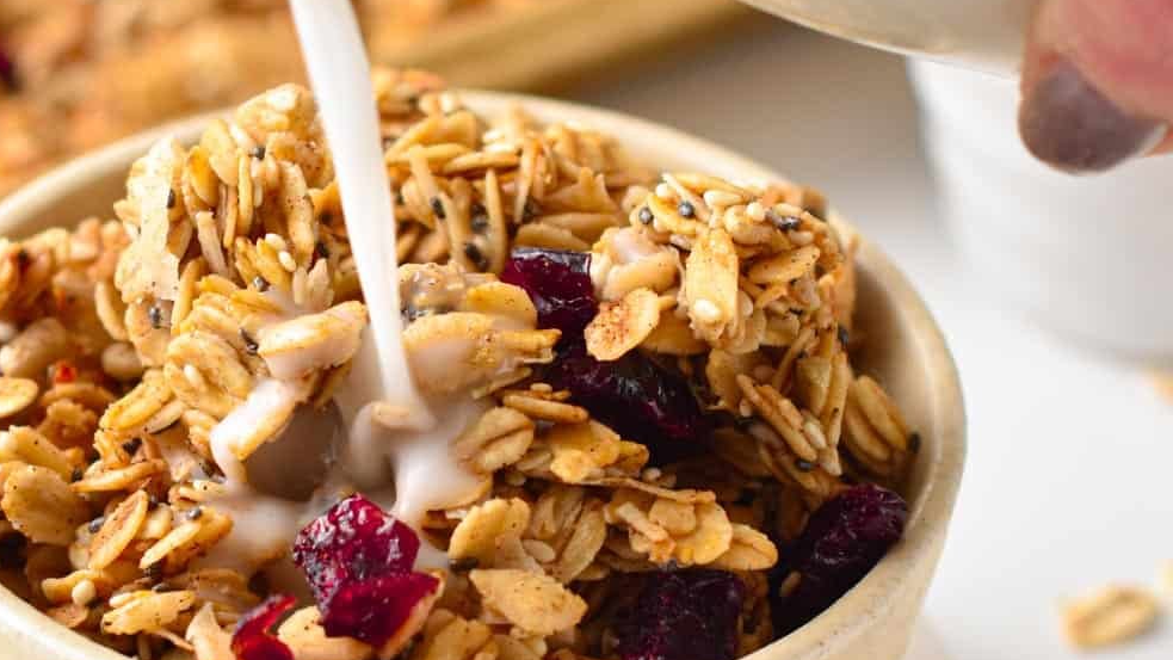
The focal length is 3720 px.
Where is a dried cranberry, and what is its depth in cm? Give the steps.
Location: (837, 550)
Edges: (777, 625), (893, 489)
Size in pixels = sqrt((893 - 777)^2 + (625 - 489)^2) = 179 px
Real size ≈ 1.9 cm
Distance from the camera = focal length * real size / size in pixels = 3720 * 1.9 / 179 = 39.5 cm
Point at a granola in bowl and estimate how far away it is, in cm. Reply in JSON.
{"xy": [538, 384], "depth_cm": 41.2}
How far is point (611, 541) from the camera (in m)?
0.409
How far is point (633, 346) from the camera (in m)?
0.410
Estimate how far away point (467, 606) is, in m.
0.401
